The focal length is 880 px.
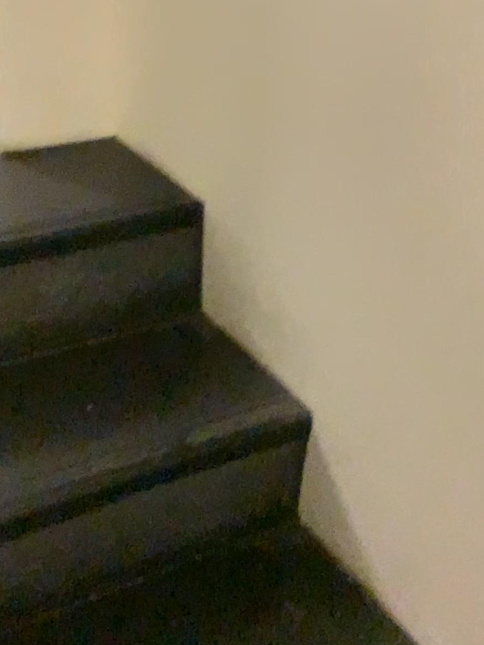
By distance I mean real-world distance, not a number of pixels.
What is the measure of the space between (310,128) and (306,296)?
192mm

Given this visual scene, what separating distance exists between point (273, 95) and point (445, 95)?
0.90 feet

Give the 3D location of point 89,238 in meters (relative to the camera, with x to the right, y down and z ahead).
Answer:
(-0.20, -0.11, 1.12)

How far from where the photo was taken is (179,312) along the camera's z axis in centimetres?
123

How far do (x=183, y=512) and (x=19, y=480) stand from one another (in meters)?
0.21

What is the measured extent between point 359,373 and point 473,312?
7.9 inches

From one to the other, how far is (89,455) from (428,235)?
45cm

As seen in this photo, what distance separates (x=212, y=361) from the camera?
3.76 feet

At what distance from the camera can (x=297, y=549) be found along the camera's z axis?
1.10 m

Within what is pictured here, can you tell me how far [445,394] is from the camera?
32.8 inches

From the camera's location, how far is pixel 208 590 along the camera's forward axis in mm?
1062

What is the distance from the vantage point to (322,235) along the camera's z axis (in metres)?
0.94

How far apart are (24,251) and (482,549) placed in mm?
623

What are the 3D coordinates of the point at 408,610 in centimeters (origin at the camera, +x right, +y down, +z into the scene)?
(18, 31, 98)

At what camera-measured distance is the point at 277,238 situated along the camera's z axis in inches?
41.1

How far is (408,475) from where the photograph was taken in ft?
3.01

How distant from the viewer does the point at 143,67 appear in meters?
1.21

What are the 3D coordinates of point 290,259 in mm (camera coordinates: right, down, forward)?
(56, -74, 1025)
